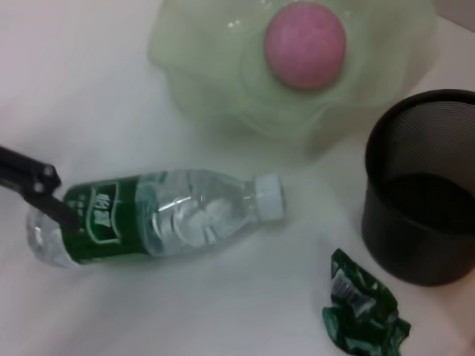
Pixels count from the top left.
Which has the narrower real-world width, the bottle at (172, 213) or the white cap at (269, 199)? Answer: the white cap
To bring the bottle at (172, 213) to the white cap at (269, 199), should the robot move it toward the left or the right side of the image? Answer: right
